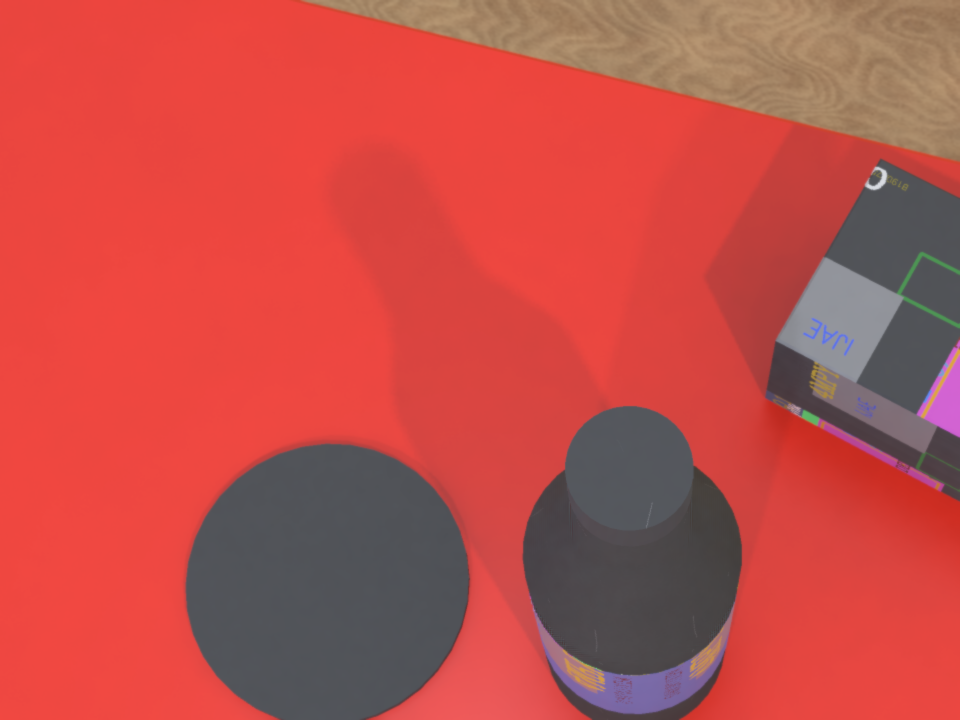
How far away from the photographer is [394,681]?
72.9cm

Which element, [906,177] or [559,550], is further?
[906,177]

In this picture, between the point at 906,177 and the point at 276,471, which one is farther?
the point at 276,471

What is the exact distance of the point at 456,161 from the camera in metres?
0.787

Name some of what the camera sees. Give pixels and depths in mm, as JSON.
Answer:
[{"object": "bottle", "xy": [632, 570], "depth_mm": 547}]

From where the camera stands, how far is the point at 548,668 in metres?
0.731

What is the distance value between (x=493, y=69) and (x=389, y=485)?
160 millimetres

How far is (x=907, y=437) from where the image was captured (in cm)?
70.4

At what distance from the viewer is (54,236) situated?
79.0 centimetres

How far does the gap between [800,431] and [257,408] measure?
188 mm

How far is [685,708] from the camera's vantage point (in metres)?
0.705

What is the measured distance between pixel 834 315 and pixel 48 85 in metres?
0.308

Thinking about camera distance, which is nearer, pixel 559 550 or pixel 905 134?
pixel 559 550

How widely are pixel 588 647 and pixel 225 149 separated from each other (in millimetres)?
283

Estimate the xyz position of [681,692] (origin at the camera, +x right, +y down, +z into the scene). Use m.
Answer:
(0.061, 0.101, 0.665)

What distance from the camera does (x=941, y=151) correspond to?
1.482m

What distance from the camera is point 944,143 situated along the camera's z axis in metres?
1.469

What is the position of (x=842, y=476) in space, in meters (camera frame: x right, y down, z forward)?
(0.123, 0.039, 0.743)
